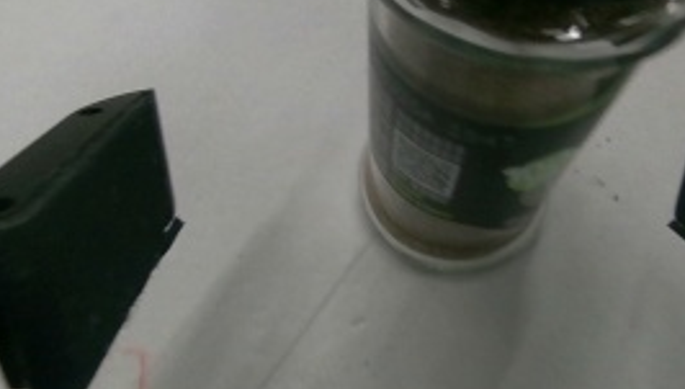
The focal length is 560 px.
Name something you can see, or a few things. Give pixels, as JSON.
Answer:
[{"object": "jar", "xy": [490, 106]}]

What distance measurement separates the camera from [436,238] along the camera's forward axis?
0.355 ft

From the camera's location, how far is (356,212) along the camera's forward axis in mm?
126

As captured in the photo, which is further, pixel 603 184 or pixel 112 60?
pixel 112 60

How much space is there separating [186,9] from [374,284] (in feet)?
0.300

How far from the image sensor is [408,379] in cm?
11.0

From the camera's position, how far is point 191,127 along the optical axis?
0.450 feet

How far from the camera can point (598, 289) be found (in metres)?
0.115

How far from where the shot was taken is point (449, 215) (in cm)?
9.8

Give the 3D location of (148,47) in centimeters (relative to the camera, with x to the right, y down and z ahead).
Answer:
(-5.0, -3.8, 14.8)

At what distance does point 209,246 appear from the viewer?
4.89 inches

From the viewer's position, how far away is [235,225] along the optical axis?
0.413ft

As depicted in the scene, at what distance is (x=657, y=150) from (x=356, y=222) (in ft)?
0.245

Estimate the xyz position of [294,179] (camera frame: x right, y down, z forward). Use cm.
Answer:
(-1.1, -0.4, 13.0)

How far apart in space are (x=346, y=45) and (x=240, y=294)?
0.227 feet

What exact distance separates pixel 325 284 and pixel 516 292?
4.0cm

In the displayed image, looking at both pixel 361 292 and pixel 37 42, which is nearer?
pixel 361 292

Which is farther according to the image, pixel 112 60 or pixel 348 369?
pixel 112 60
